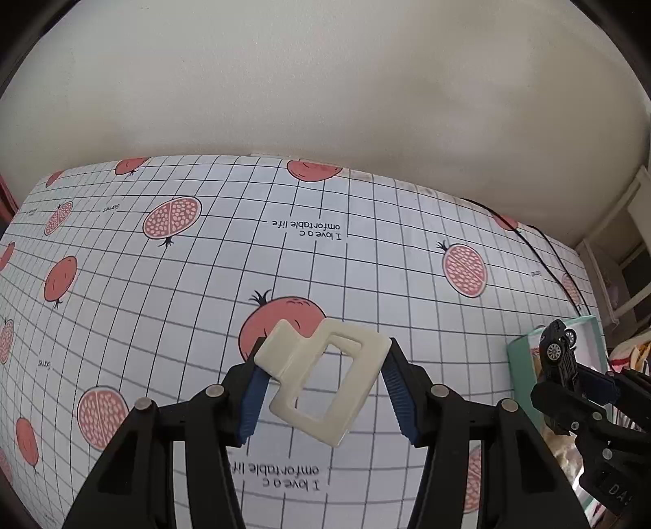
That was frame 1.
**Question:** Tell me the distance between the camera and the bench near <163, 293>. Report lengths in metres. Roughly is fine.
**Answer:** Roughly 0.19 meters.

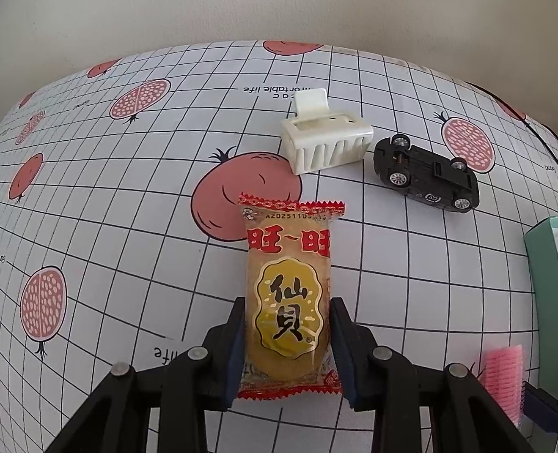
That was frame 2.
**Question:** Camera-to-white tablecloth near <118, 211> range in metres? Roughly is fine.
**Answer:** Roughly 0.16 meters.

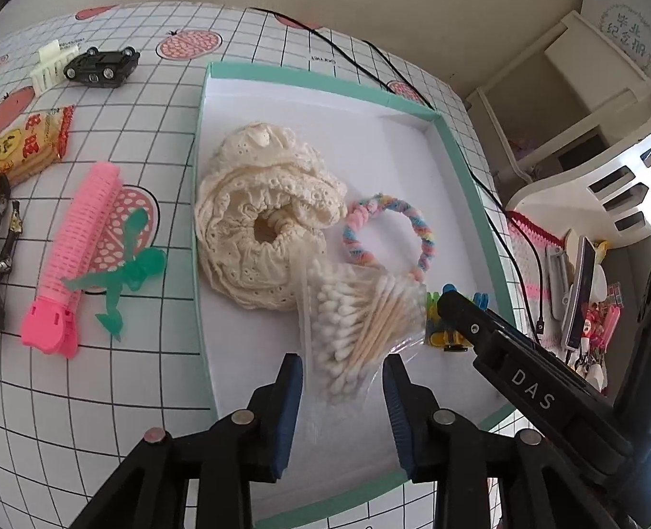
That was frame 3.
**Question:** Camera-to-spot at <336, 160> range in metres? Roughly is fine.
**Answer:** Roughly 0.22 meters.

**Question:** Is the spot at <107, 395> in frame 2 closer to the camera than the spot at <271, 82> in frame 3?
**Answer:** Yes.

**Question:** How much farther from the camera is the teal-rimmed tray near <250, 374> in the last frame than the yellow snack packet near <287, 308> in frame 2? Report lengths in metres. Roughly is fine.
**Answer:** 0.04 meters.

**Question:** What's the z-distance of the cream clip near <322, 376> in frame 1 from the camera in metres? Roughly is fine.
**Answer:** Roughly 0.17 meters.

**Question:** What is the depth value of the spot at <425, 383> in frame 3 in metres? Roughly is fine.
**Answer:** Roughly 0.19 meters.

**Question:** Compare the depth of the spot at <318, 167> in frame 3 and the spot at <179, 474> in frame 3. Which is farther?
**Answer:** The spot at <318, 167> in frame 3.

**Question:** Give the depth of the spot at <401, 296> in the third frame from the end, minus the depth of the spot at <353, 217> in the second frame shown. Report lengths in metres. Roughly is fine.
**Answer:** 0.06 meters.

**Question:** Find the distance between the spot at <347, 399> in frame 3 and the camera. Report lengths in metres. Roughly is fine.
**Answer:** Roughly 0.14 meters.

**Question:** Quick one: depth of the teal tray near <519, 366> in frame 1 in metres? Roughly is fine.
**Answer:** Roughly 0.18 meters.

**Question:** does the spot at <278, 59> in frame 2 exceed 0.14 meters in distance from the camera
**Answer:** Yes.

